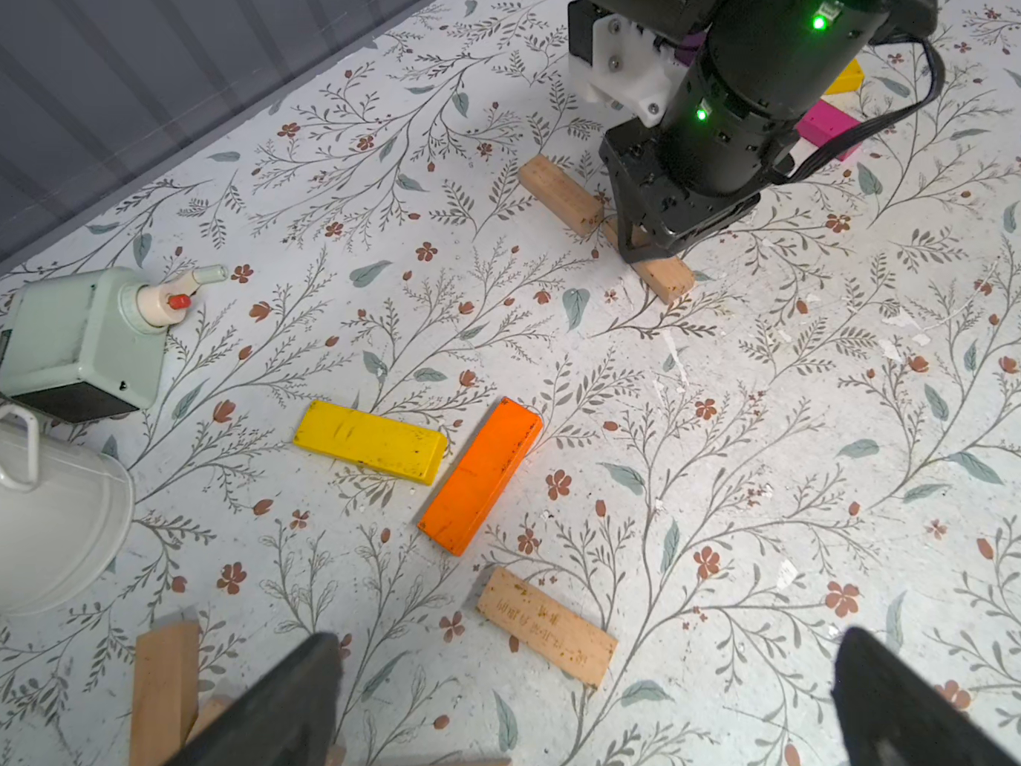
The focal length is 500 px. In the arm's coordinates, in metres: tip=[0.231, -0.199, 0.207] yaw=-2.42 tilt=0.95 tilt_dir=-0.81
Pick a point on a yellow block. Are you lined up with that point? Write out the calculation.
Yellow block: pixel (370, 440)
Spot straight below the gripper: (604, 652)
Gap right in the picture ≈ -0.140 m
Gap up in the picture ≈ 0.107 m
Picture right, in the arm's axes = (cos(yaw), sin(yaw)) = (cos(-2.42), sin(-2.42)) = (-0.751, -0.661)
Picture up, in the arm's axes = (-sin(yaw), cos(yaw)) = (0.661, -0.751)
Move = gap right × picture right + gap up × picture up = -0.140 × (-0.751, -0.661) + 0.107 × (0.661, -0.751) = (0.176, 0.012) m
Goal = tip + move = (0.231, -0.199) + (0.176, 0.012) = (0.407, -0.187) m
Distance to move = √(0.176² + 0.012²) = 0.176 m
Lined up (within 0.02 m)? 0.176 ≥ 0.02, so no
